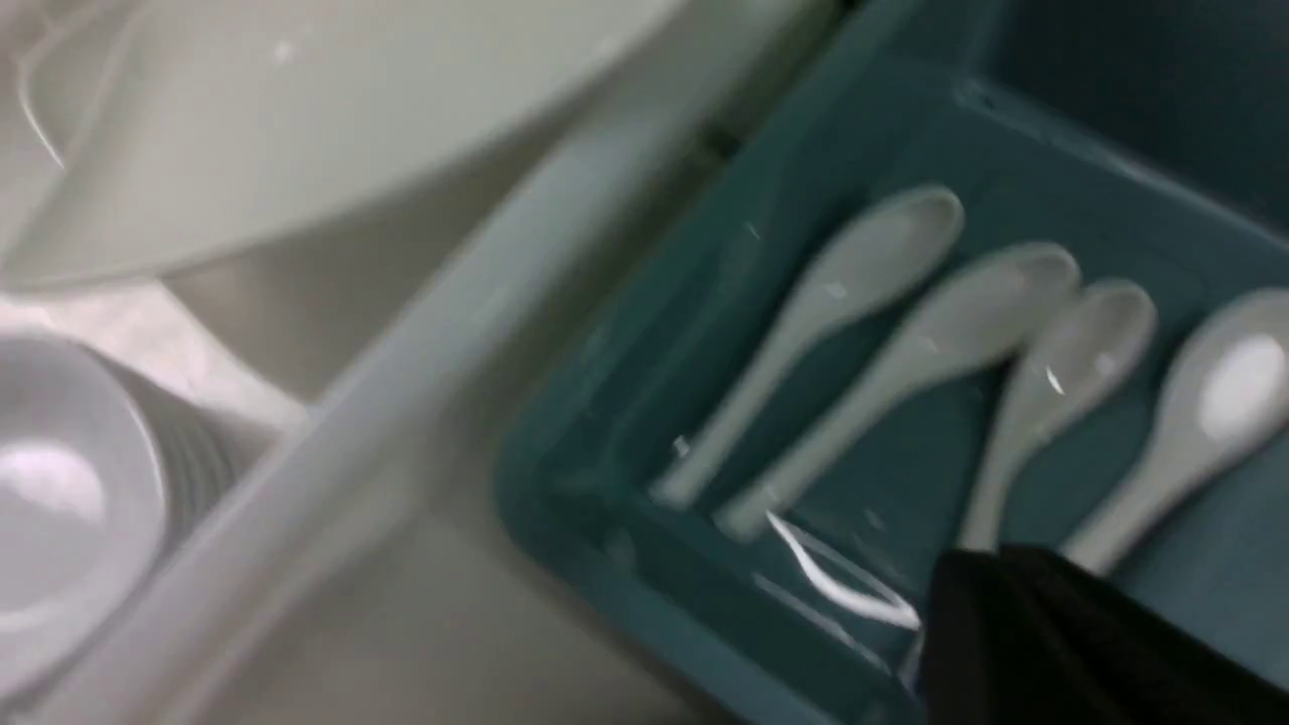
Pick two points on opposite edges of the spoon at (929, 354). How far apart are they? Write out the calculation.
Real size ≈ 16.9 cm
Endpoints: (717, 523), (1064, 249)
Size in the image = √((1064 − 717)² + (523 − 249)²) = 442 px
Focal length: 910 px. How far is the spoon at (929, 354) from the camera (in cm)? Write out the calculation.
Distance = focal length × real size ÷ size in the image = 910 × 16.9 ÷ 442 = 34.8 cm
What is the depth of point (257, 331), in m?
0.385
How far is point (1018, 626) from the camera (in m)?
0.090
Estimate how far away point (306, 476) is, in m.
0.222
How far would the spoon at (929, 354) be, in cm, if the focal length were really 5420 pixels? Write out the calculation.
Distance = focal length × real size ÷ size in the image = 5420 × 16.9 ÷ 442 = 207.2 cm
